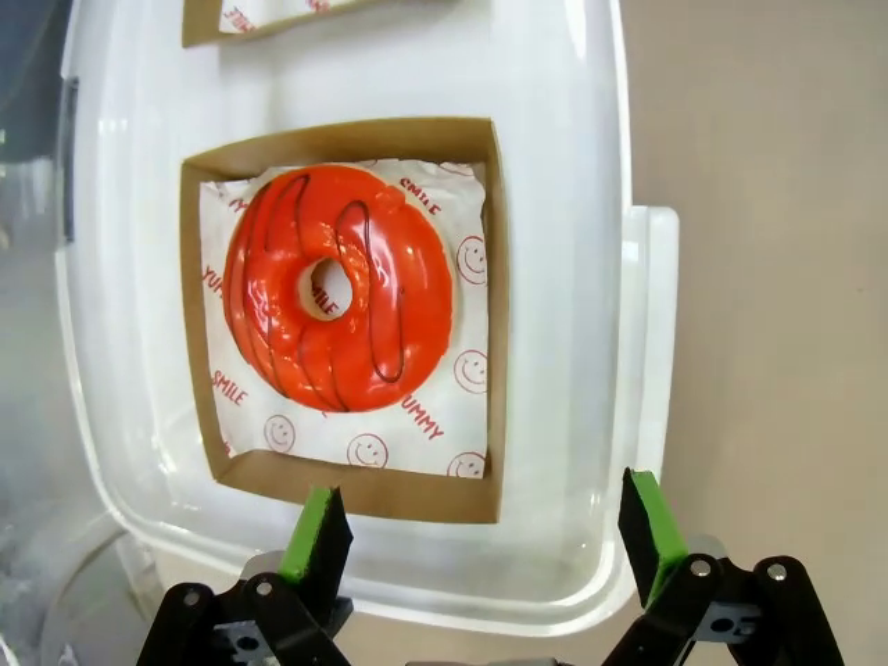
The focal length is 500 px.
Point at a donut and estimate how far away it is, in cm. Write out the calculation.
Position in the image: (355, 361)
Edge pixels: (338, 165), (338, 411)
Apparent span = 411 - 165 = 246 px
Real span ≈ 8.7 cm
Depth = focal length × real span / apparent span = 500 × 8.7 / 246 = 17.7 cm
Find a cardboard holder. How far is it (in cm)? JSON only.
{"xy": [386, 493], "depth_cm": 19.9}
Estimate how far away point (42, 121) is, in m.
0.192
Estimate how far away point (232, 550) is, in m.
0.235
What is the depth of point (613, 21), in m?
0.143
